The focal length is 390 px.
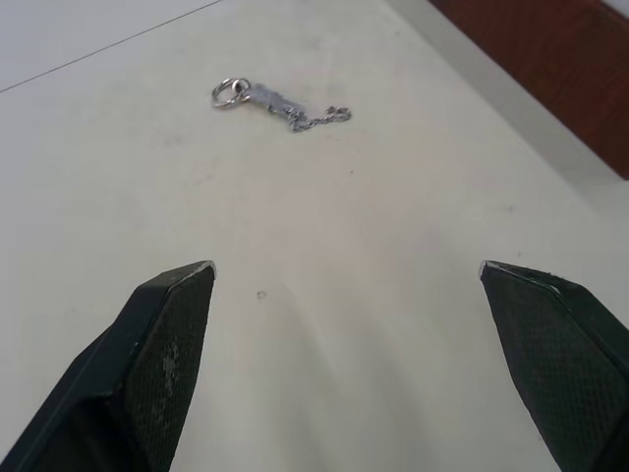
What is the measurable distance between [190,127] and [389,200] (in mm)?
115

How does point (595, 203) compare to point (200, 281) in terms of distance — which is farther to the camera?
point (595, 203)

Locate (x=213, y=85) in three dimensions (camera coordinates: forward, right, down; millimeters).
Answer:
(223, -58, -86)

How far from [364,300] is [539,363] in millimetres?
86

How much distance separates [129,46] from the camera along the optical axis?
246 mm

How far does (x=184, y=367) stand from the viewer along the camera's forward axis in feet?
0.248

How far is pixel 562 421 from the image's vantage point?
68 millimetres

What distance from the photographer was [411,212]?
0.174 m

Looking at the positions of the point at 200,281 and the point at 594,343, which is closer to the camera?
the point at 594,343

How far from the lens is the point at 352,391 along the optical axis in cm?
14.3

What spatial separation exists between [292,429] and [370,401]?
3.0cm

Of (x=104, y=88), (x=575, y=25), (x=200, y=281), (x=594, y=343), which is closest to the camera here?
(x=594, y=343)

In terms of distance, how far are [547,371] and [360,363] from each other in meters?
0.083

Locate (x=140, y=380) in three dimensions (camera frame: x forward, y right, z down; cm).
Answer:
(5.9, -2.7, 2.2)

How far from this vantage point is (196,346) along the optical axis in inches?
3.31

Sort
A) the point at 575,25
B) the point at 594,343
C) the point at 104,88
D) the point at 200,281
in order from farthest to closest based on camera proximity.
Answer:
the point at 104,88 > the point at 575,25 > the point at 200,281 > the point at 594,343

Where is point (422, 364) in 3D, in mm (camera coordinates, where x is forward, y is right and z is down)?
(144, 40, 48)

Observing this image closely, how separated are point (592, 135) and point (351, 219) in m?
0.117

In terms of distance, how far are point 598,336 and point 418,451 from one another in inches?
3.50

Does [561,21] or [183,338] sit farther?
[561,21]

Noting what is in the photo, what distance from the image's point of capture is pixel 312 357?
151 mm

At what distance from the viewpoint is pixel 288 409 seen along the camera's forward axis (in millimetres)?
143

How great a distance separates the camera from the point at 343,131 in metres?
0.199
